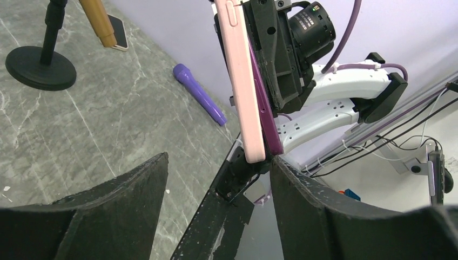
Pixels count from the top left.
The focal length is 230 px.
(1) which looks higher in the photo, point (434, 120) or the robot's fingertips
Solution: Point (434, 120)
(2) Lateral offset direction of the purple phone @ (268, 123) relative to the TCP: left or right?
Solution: right
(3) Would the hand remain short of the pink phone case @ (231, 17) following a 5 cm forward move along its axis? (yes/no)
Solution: No
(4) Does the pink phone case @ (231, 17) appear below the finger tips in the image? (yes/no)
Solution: No
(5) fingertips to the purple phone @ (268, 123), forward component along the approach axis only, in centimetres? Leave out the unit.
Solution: 1.3
